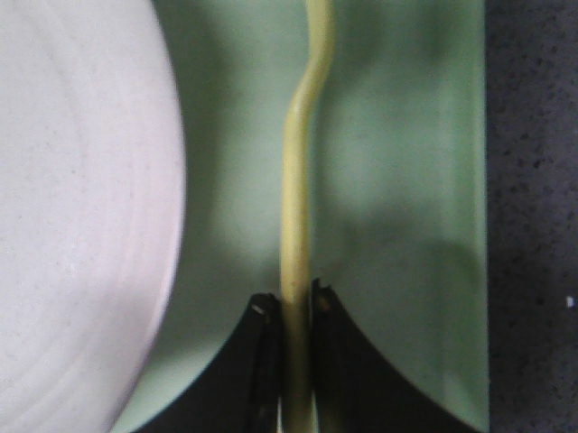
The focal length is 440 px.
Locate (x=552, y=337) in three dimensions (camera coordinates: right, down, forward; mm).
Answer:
(82, 41, 138)

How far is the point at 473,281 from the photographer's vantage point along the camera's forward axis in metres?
0.133

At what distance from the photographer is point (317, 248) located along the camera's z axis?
0.455 ft

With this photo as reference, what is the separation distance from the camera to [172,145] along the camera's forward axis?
113 millimetres

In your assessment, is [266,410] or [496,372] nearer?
[266,410]

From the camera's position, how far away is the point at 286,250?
0.115 meters

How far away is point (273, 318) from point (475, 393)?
7.5 cm

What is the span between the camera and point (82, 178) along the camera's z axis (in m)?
0.138

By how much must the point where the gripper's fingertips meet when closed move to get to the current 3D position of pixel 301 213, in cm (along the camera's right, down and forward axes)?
(0.1, -3.0, 0.2)

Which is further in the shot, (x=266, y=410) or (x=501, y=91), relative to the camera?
(x=501, y=91)

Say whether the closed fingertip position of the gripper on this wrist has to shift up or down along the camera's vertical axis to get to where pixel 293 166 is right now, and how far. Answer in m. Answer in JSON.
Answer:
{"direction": "up", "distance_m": 0.043}

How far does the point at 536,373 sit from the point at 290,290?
0.088 metres

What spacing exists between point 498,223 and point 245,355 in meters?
0.094

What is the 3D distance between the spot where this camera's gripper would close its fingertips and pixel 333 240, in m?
0.033

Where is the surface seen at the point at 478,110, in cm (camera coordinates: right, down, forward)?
(5.5, -2.8, 12.9)

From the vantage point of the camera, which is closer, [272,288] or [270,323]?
[270,323]

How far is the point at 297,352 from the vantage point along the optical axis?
0.104 metres

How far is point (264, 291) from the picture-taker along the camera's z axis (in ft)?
0.461

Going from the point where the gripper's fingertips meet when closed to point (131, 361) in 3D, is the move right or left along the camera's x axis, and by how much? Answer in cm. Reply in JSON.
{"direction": "left", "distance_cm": 4.3}

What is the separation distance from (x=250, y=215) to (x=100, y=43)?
0.066 m

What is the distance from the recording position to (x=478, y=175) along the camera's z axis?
0.130 metres

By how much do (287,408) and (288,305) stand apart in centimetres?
2.3

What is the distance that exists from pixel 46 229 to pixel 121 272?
3.1 centimetres

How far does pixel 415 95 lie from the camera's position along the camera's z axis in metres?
0.136

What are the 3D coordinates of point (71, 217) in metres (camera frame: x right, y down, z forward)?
(-0.067, 0.004, 0.140)
